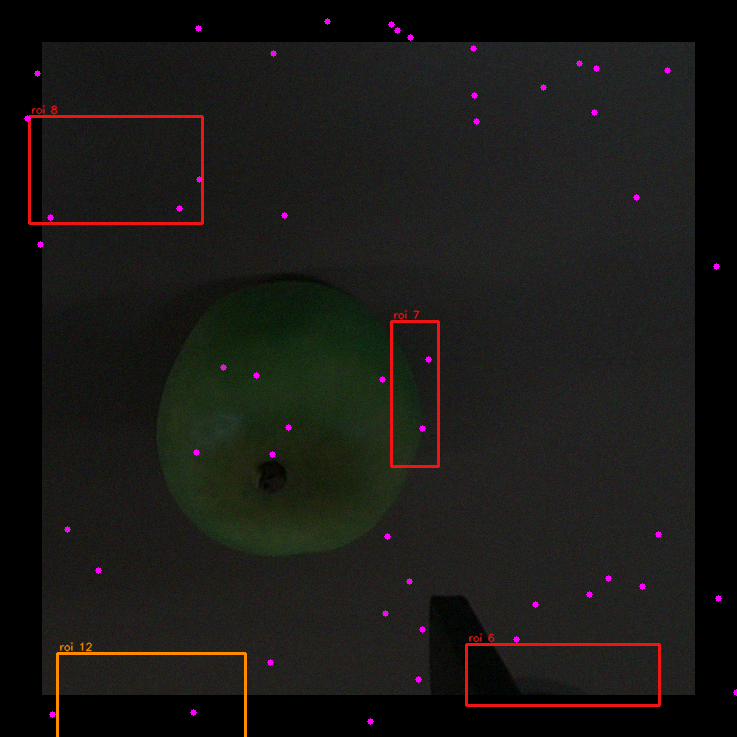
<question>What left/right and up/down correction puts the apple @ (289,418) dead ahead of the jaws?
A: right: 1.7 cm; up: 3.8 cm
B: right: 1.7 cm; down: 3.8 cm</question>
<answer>A</answer>
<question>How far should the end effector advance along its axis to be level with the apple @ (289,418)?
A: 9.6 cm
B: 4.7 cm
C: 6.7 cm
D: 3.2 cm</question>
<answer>D</answer>
